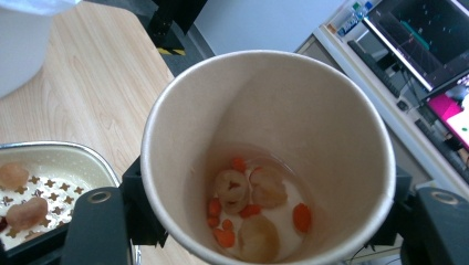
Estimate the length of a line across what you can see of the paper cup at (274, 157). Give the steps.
Real size ≈ 7.1 cm
Edge pixels: (141, 157), (394, 157)
Size in the image = 394 - 141 = 253 px
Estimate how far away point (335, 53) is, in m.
1.25
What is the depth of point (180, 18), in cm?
153.9
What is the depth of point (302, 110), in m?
0.10
